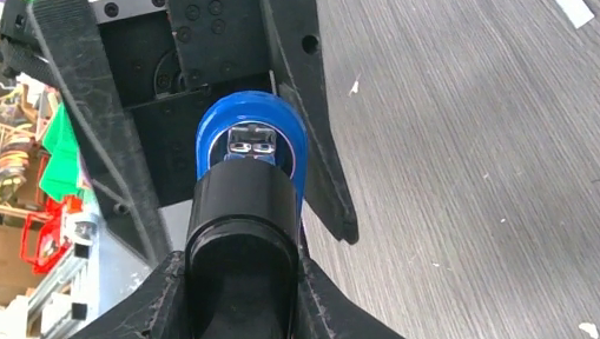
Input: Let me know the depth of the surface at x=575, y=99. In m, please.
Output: Looks like 0.336 metres.
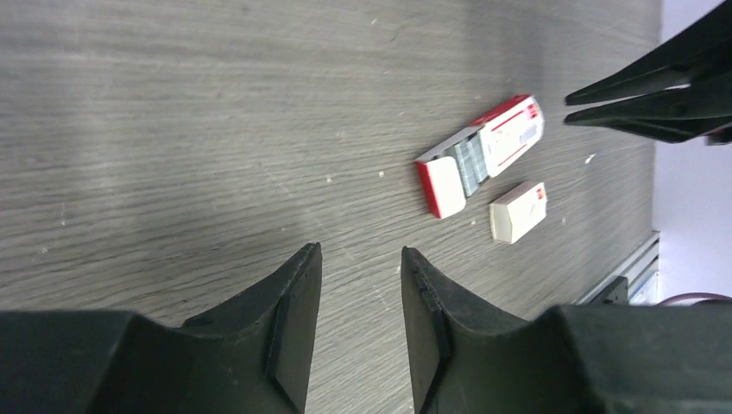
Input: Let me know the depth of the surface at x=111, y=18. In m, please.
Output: Looks like 0.120 metres.
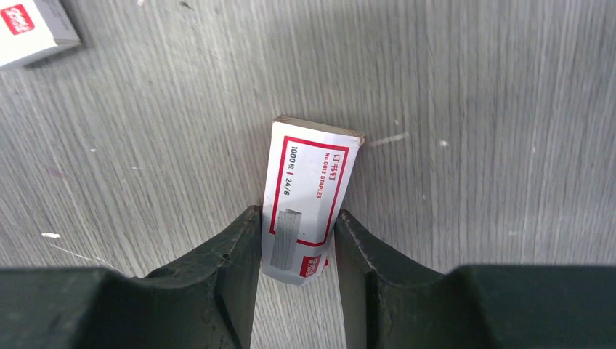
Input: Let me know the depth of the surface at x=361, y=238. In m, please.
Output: Looks like 0.102 metres.
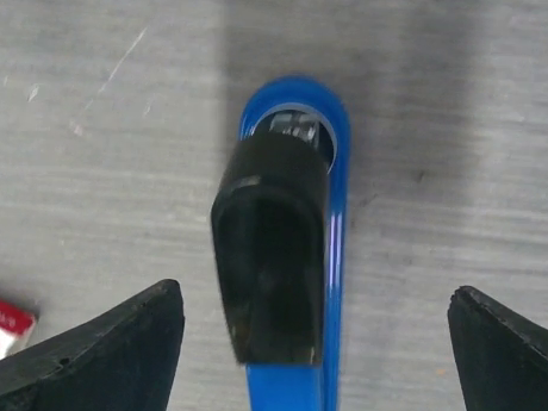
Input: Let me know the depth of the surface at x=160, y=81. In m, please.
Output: Looks like 0.177 metres.
